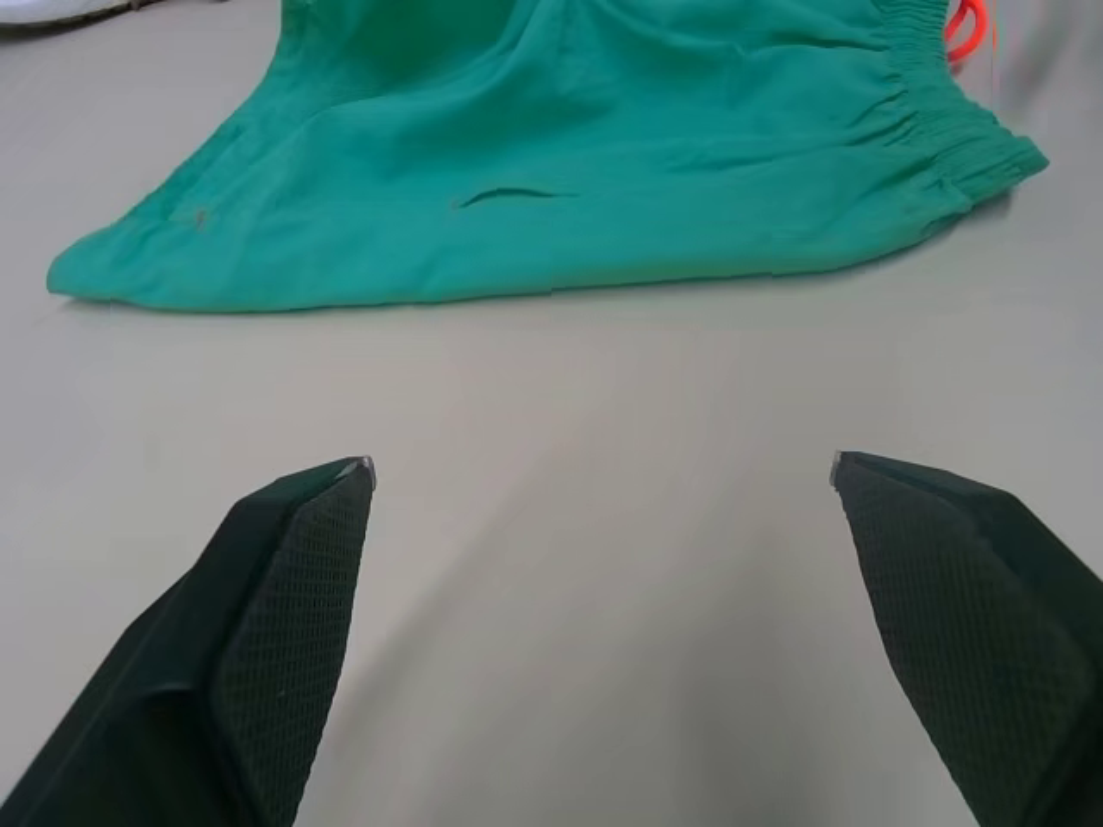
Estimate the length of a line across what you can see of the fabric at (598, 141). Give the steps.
Real size ≈ 32.0 cm
Edge pixels: (190, 158), (1000, 126)
Apparent size = √((1000 − 190)² + (158 − 126)²) = 811 px
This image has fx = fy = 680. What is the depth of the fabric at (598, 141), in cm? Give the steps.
Distance from the camera = focal length × real size ÷ apparent size = 680 × 32.0 ÷ 811 = 26.8 cm
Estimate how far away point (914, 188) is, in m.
0.226
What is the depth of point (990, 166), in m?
0.225
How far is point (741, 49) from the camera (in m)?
0.275
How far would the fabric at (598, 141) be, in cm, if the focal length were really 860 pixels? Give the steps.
Distance from the camera = focal length × real size ÷ apparent size = 860 × 32.0 ÷ 811 = 33.9 cm
